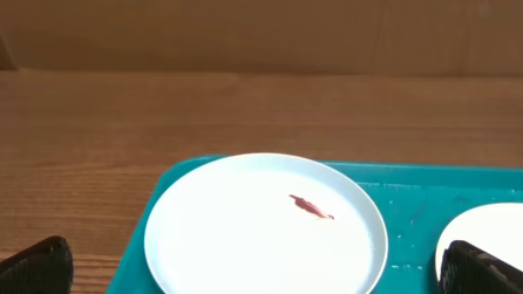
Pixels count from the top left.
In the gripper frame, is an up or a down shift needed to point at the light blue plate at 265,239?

Down.

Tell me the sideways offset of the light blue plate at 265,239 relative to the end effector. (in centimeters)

Right 0.7 cm.

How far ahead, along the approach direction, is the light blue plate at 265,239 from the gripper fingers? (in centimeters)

16.4 cm.

